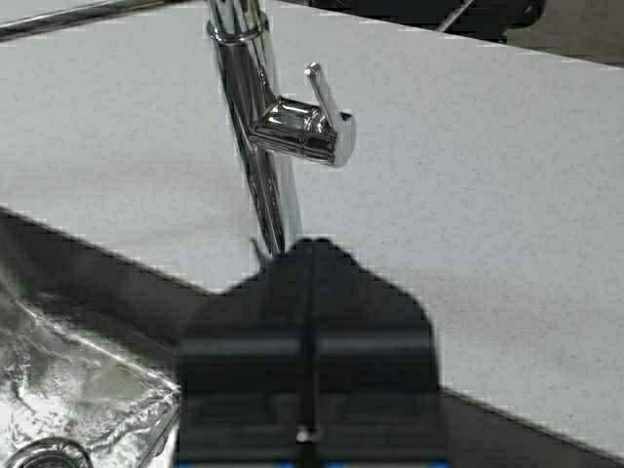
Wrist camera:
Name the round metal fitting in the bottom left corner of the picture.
a sink drain
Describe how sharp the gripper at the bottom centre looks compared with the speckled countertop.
The gripper looks blurrier than the countertop.
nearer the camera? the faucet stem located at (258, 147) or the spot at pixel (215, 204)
the faucet stem located at (258, 147)
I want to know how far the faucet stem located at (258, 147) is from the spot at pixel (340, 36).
roughly 0.398m
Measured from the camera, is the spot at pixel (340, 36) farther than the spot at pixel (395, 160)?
yes
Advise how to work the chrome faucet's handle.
Move the lever gently, without forcing it.
